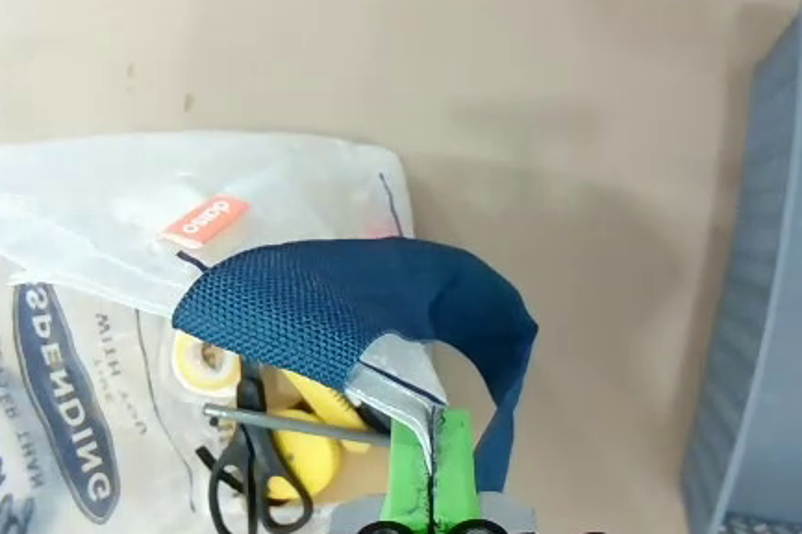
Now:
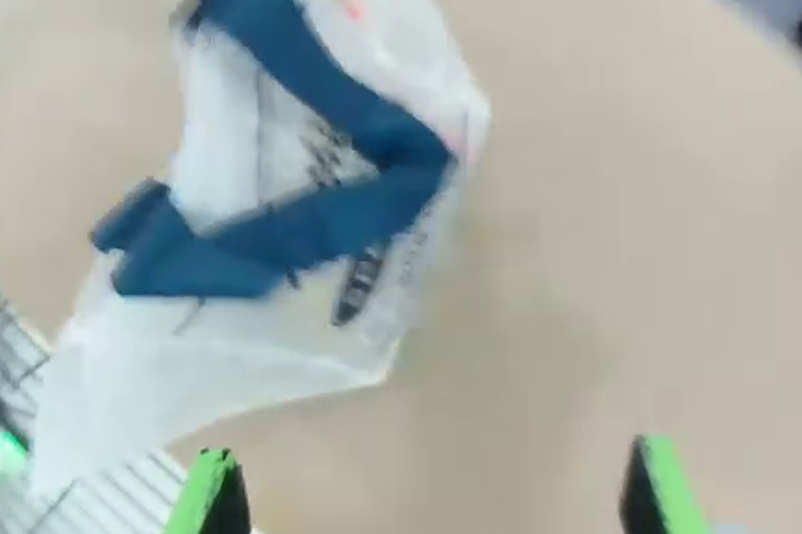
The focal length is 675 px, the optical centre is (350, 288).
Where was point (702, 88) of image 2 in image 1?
[660, 63]
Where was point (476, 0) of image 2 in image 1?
[322, 82]
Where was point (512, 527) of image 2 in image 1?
out of view
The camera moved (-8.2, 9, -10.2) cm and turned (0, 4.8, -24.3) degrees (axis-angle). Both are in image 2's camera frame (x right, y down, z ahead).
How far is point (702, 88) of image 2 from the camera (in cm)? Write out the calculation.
In image 1: (660, 63)
Lens distortion: too large to triangulate
Depth by eye ~ 38.6 cm
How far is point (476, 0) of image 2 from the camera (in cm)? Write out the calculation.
In image 1: (322, 82)
Lens distortion: too large to triangulate
Depth by eye ~ 42.4 cm
